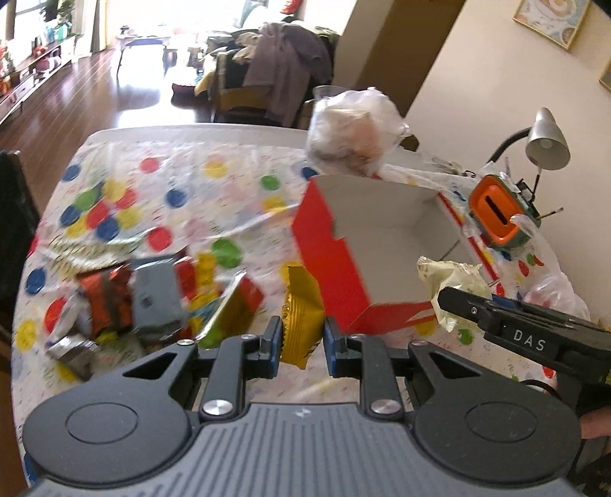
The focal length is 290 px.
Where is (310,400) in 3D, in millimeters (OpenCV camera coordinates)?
(10, 170, 306)

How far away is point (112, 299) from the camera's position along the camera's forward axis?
257 mm

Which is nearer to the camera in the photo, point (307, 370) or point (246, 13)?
point (307, 370)

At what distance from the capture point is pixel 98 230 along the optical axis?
0.350 metres

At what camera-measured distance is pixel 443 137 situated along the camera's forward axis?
1114 millimetres

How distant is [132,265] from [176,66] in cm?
372.2

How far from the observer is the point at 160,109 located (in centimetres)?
202.9

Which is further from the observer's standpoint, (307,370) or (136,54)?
(136,54)

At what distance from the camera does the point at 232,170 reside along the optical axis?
1.699 feet

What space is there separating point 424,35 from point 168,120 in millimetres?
2277

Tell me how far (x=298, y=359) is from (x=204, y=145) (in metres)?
0.538

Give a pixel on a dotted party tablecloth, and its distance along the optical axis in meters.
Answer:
(190, 183), 0.465 meters

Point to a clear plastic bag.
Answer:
[356, 129]

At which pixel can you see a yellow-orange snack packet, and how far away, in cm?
[302,306], 14.2 cm

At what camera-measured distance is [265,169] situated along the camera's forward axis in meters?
0.549

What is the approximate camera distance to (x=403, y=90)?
7.138ft

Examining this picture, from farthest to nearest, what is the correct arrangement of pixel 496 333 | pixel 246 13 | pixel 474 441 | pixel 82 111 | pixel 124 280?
pixel 246 13
pixel 82 111
pixel 124 280
pixel 496 333
pixel 474 441

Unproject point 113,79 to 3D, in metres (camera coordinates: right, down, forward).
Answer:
(-2.145, -1.993, 2.245)

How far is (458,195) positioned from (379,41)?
1800mm

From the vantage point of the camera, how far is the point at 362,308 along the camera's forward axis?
293mm

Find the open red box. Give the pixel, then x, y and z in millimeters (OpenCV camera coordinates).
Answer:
(328, 260), at (33, 6, 359)

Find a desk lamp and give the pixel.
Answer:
(545,142)
